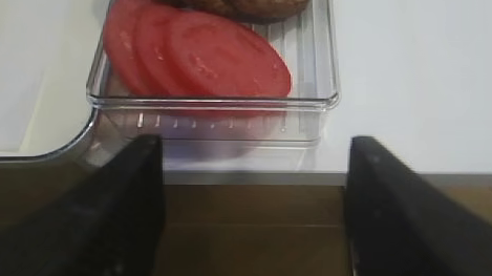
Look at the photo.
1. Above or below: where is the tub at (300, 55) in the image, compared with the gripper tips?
Above
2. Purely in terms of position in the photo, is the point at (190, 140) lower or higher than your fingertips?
Higher
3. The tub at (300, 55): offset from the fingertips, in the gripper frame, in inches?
1.2 inches to the right; 1.7 inches down; 8.8 inches forward
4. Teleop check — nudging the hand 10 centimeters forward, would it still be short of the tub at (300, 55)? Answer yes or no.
Yes
